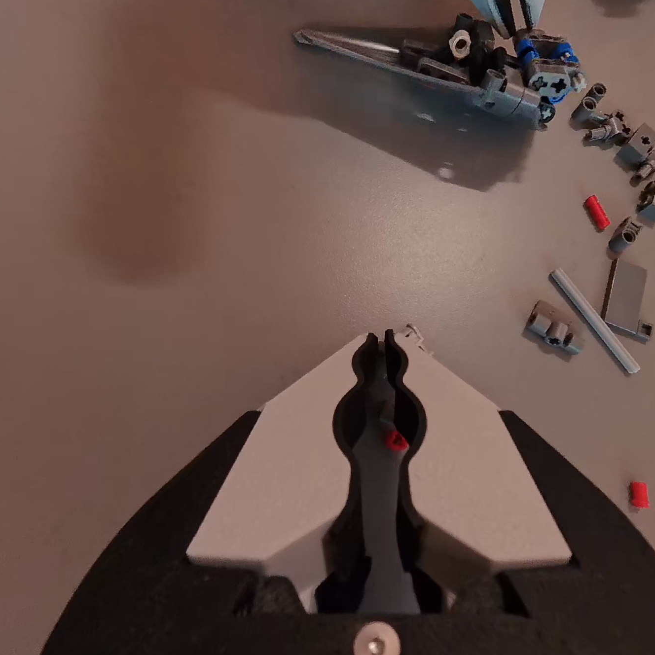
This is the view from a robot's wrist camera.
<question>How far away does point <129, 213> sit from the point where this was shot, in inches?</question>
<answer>Roughly 6.7 inches from the viewpoint.</answer>
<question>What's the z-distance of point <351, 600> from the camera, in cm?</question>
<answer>The depth is 12.9 centimeters.</answer>
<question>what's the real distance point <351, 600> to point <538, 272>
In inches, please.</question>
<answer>I'd say 6.0 inches.</answer>
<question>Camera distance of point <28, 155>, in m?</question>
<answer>0.175 meters or so.</answer>
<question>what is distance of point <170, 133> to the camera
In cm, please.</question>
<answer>18.0 centimeters.</answer>
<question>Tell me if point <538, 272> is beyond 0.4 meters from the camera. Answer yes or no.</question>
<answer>No</answer>
